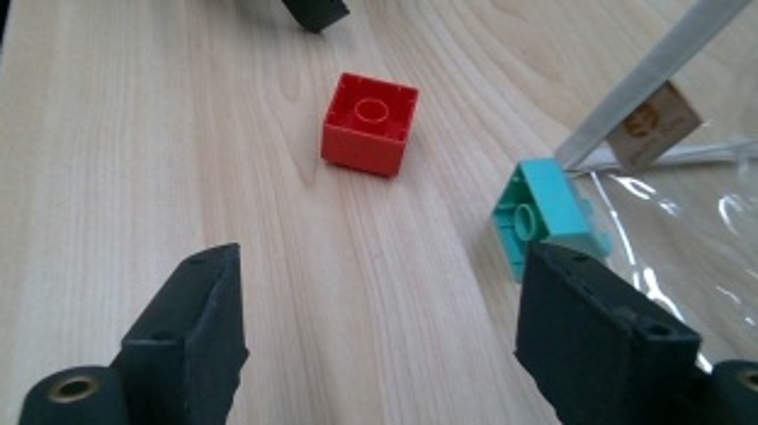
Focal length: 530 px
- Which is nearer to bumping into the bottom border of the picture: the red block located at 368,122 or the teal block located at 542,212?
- The teal block.
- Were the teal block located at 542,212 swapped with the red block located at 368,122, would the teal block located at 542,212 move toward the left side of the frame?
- Yes.
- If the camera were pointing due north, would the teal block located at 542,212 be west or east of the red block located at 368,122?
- East.
